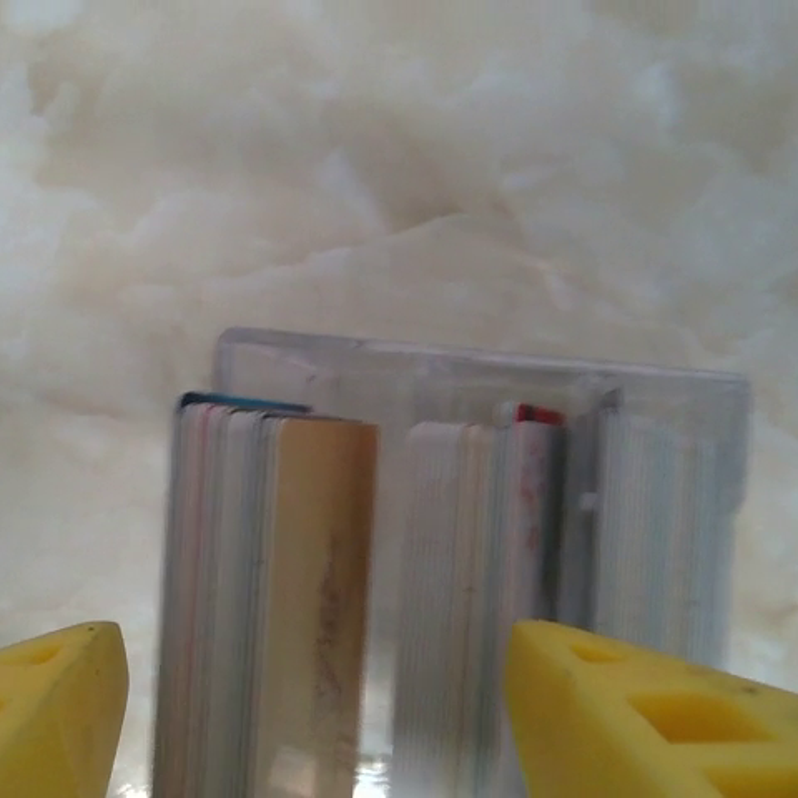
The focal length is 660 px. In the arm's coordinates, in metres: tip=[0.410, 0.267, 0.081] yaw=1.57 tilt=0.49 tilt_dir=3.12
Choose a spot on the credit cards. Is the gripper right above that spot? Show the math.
Credit cards: pixel (263, 599)
Going straight down, the gripper lands at: (316, 635)
Error right in the picture ≈ -0.007 m
Error up in the picture ≈ 0.007 m
Picture right, in the arm's axes = (cos(yaw), sin(yaw)) = (cos(1.57), sin(1.57)) = (0.001, 1.000)
Picture up, in the arm's axes = (-sin(yaw), cos(yaw)) = (-1.000, 0.001)
Move = error right × picture right + error up × picture up = -0.007 × (0.001, 1.000) + 0.007 × (-1.000, 0.001) = (-0.007, -0.007) m
Goal = tip + move = (0.410, 0.267) + (-0.007, -0.007) = (0.403, 0.260) m
Length of the move = √((-0.007)² + (-0.007)²) = 0.010 m
Lined up (within 0.02 m)? 0.010 < 0.02, so yes
